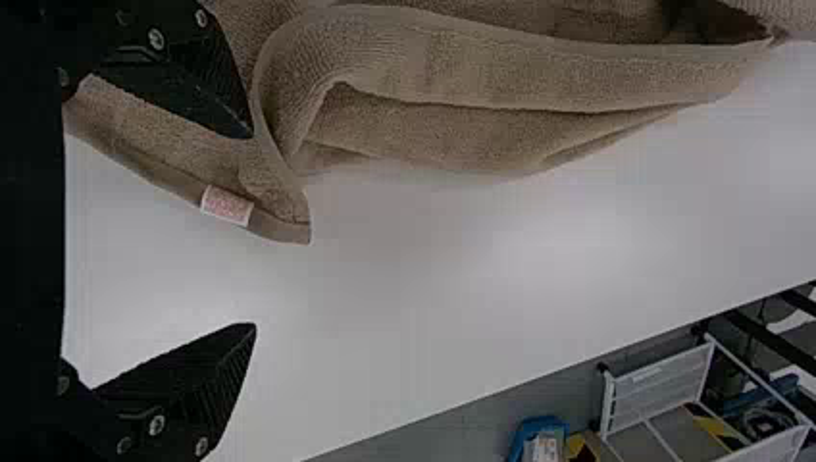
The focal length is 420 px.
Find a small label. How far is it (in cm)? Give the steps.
Position in the image: (228, 205)
Edge pixels: (203, 198), (250, 214)
Apparent size = sqrt((250 - 203)**2 + (214 - 198)**2) = 50 px
Actual size ~ 2.7 cm
Distance = focal length * actual size / apparent size = 420 * 2.7 / 50 = 22.7 cm
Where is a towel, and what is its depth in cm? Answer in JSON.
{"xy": [433, 68], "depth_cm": 23.7}
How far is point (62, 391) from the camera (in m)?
0.10
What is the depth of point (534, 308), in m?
0.39
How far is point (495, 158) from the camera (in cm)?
29.3
